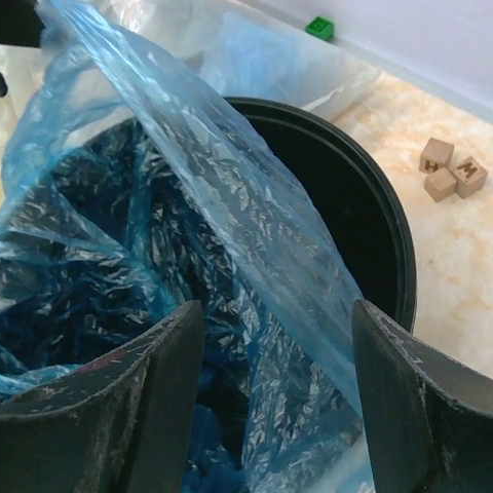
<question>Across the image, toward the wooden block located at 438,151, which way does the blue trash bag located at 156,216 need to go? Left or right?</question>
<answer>right</answer>
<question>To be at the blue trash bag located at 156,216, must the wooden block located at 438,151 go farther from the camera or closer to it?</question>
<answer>closer</answer>
